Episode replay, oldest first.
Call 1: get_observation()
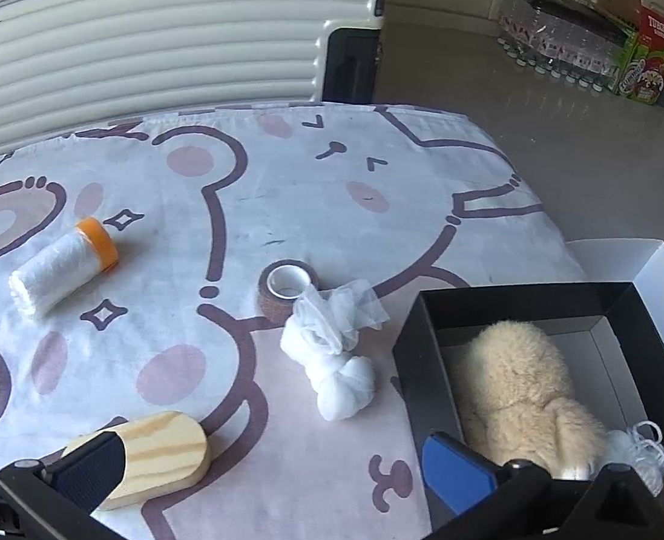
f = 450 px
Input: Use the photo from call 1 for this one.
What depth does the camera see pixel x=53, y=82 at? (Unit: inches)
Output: 15.2 inches
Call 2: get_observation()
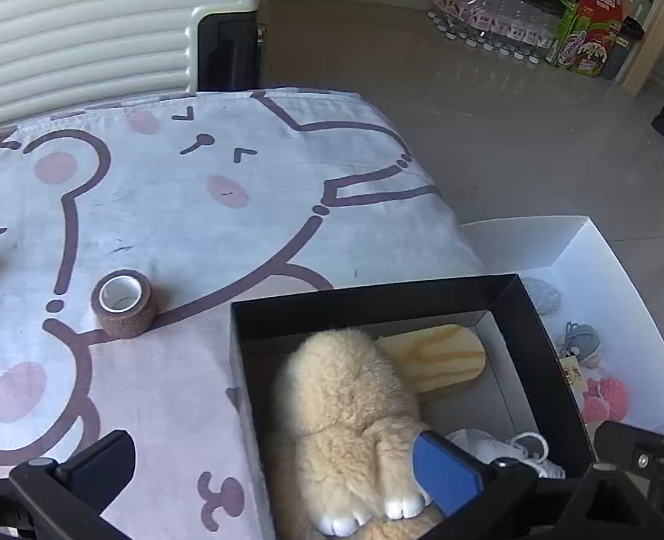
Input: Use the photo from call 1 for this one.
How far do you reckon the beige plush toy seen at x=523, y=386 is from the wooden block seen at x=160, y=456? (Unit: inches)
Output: 8.1 inches
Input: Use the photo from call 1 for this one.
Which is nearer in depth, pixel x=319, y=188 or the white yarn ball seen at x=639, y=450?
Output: The white yarn ball seen at x=639, y=450
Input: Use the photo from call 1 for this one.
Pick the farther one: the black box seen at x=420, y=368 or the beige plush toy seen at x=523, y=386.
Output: The black box
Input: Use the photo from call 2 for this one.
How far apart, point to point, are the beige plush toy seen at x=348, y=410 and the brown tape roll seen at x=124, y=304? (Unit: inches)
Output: 6.9 inches
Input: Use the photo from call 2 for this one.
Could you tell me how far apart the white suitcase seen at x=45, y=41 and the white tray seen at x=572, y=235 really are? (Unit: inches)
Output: 28.1 inches
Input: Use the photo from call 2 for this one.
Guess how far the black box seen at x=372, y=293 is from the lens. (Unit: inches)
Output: 10.7 inches
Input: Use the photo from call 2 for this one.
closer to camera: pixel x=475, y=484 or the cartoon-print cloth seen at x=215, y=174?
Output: Pixel x=475, y=484
